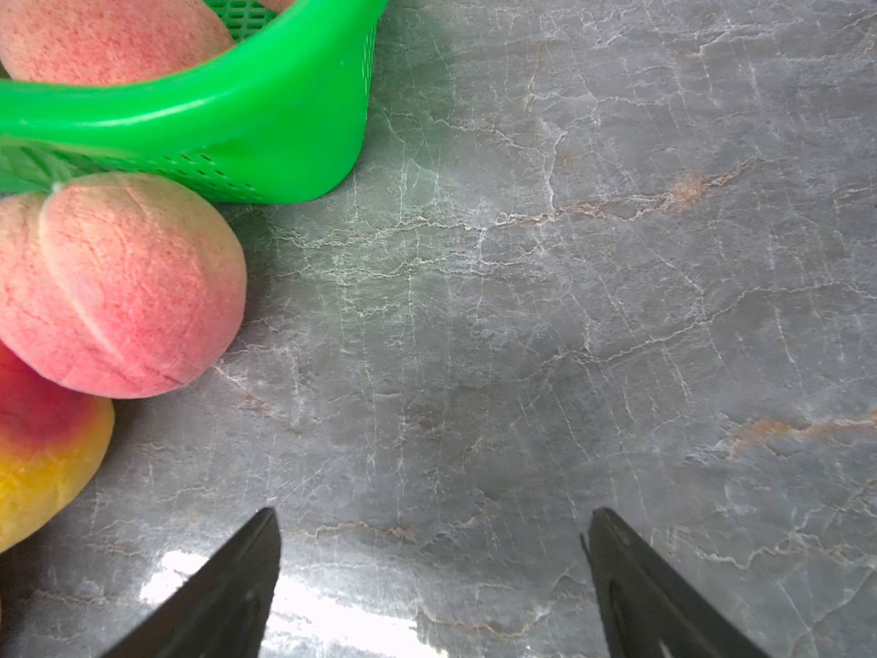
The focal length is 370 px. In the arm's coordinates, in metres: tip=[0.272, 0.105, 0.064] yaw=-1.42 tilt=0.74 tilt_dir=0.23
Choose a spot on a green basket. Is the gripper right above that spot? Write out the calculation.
Green basket: at (248, 126)
Spot straight below the gripper: (440, 496)
Offset right in the image ≈ -0.040 m
Offset up in the image ≈ 0.088 m
Image right, in the arm's axes = (cos(yaw), sin(yaw)) = (cos(-1.42), sin(-1.42)) = (0.150, -0.989)
Image up, in the arm's axes = (-sin(yaw), cos(yaw)) = (0.989, 0.150)
Move = offset right × image right + offset up × image up = -0.040 × (0.150, -0.989) + 0.088 × (0.989, 0.150) = (0.081, 0.053) m
Goal = tip + move = (0.272, 0.105) + (0.081, 0.053) = (0.353, 0.158) m
Length of the move = √(0.081² + 0.053²) = 0.097 m
Lined up (within 0.02 m)? 0.097 ≥ 0.02, so no
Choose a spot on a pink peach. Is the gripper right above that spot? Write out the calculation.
Pink peach: at (109, 268)
Spot straight below the gripper: (440, 496)
Offset right in the image ≈ -0.095 m
Offset up in the image ≈ 0.067 m
Image right, in the arm's axes = (cos(yaw), sin(yaw)) = (cos(-1.42), sin(-1.42)) = (0.150, -0.989)
Image up, in the arm's axes = (-sin(yaw), cos(yaw)) = (0.989, 0.150)
Move = offset right × image right + offset up × image up = -0.095 × (0.150, -0.989) + 0.067 × (0.989, 0.150) = (0.052, 0.104) m
Goal = tip + move = (0.272, 0.105) + (0.052, 0.104) = (0.324, 0.209) m
Length of the move = √(0.052² + 0.104²) = 0.116 m
Lined up (within 0.02 m)? 0.116 ≥ 0.02, so no
